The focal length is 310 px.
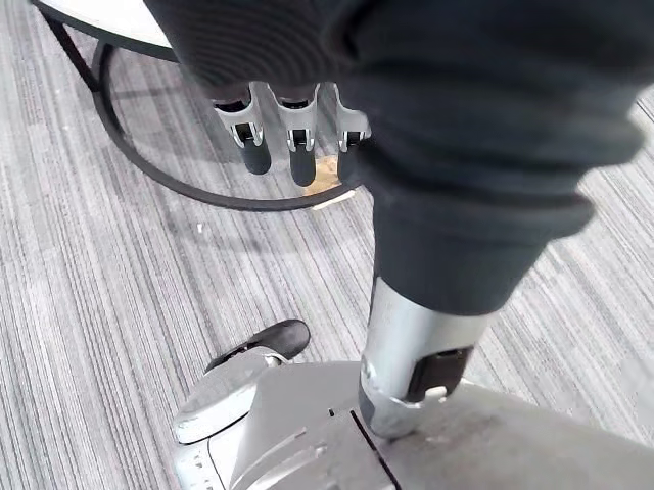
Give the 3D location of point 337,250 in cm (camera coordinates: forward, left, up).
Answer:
(59.4, -0.4, 0.8)

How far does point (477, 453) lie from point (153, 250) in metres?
0.588

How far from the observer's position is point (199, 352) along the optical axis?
0.513 m

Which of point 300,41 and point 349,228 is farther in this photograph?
point 349,228

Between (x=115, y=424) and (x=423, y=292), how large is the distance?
1.941 feet

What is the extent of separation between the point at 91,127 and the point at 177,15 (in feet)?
2.348

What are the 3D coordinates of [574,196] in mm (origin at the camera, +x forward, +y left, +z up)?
(60, -47, 11)

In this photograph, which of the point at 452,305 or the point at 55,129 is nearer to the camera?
the point at 452,305

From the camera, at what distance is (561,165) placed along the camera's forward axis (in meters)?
0.055

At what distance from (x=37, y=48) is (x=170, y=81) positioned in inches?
11.65

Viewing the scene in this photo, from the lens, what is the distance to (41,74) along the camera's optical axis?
0.619m

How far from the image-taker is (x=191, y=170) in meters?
0.595

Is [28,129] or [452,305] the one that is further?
[28,129]

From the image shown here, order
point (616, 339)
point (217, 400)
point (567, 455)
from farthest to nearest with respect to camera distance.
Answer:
1. point (616, 339)
2. point (217, 400)
3. point (567, 455)

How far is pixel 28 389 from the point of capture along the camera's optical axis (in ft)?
1.548

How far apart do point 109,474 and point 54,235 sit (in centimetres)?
40.0

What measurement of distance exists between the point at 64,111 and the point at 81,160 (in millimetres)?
119

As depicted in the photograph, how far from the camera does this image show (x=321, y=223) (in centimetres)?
60.2

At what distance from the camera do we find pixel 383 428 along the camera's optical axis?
10.7cm

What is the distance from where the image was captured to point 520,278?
0.238ft

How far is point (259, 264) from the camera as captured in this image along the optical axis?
22.26 inches

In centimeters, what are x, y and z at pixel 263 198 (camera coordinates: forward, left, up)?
(60.1, 14.1, 10.9)

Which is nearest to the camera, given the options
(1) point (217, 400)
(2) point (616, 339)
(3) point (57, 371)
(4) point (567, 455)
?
(4) point (567, 455)
